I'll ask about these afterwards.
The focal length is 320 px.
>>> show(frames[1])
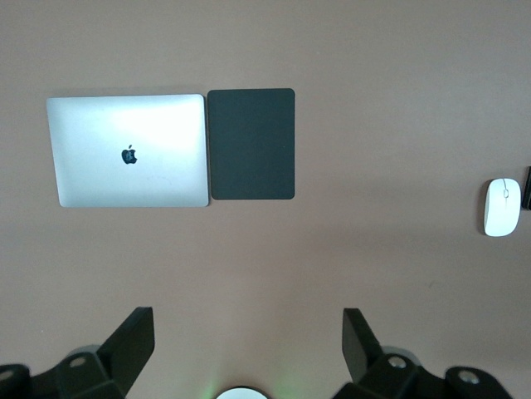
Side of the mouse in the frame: right.
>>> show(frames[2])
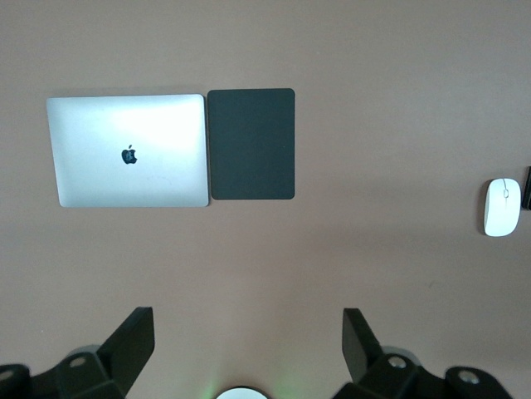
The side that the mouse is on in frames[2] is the right.
